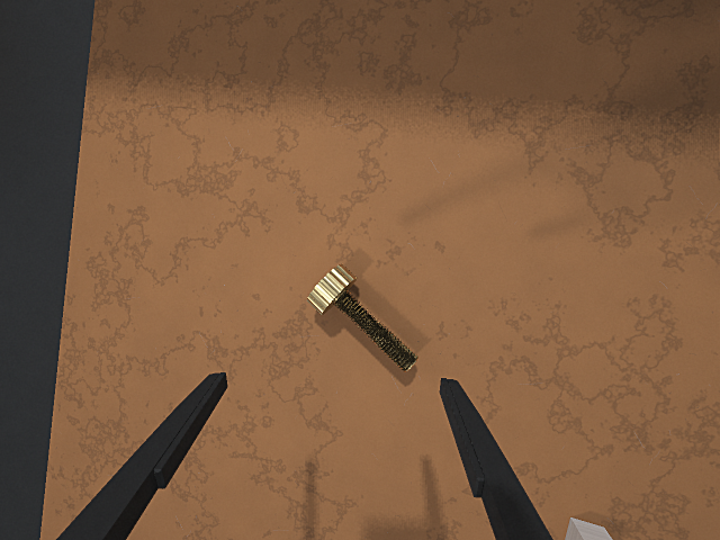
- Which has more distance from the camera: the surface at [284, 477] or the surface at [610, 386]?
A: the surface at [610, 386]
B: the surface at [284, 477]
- B
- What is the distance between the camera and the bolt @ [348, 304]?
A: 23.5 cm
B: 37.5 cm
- A
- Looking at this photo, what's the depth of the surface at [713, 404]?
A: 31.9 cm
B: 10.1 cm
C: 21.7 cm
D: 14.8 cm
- C
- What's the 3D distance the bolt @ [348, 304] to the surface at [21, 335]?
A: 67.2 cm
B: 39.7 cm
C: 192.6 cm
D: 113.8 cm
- C
